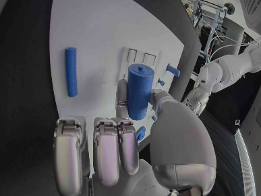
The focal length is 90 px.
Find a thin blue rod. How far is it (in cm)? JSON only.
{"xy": [71, 72], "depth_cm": 8.7}
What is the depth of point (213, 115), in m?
1.853
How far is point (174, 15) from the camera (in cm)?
18.6
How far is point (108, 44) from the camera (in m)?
0.121
